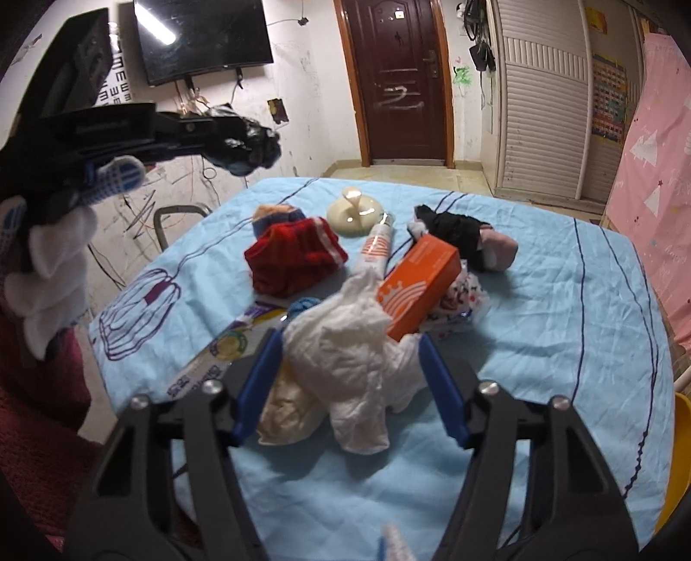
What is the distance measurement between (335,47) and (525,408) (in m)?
2.67

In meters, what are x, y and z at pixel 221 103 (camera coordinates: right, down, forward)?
(-0.671, -0.882, 1.061)

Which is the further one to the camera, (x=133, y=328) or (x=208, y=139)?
(x=133, y=328)

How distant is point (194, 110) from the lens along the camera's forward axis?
0.91 metres

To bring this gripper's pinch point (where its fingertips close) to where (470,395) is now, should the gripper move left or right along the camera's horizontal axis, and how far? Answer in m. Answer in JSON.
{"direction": "right", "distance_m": 0.035}

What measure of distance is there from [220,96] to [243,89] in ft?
0.71

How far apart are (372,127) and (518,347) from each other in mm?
2580

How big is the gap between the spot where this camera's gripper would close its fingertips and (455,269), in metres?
0.07

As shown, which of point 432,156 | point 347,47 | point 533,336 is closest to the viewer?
point 533,336

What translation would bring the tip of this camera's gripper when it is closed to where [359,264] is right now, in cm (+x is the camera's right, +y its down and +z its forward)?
(0.7, -4.3, 8.6)

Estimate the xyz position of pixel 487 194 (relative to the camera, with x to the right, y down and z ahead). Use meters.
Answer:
(1.071, -0.604, 1.810)

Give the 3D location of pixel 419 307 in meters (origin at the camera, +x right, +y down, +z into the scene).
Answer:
(0.037, 0.018, 0.137)

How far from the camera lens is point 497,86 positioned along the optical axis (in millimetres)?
1227

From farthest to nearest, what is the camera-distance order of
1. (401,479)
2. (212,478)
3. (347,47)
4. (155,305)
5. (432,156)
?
(432,156)
(347,47)
(155,305)
(401,479)
(212,478)

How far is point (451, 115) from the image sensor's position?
6.359ft

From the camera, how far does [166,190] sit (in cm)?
88.0

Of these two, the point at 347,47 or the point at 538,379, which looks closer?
the point at 538,379

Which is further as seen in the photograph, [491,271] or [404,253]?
[404,253]

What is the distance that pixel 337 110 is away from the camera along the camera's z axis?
2.21 metres

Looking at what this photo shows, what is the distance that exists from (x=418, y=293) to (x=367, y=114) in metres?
2.56

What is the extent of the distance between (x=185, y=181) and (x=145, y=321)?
1034 mm

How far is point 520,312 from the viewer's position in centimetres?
16.1

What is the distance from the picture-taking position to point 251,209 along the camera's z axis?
0.35 meters

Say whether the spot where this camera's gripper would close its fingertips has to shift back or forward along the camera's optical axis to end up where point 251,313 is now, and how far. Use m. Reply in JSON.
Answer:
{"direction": "forward", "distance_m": 0.052}

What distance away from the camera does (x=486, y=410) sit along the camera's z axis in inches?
2.48

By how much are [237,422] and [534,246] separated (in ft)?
0.86

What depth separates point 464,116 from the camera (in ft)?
6.27
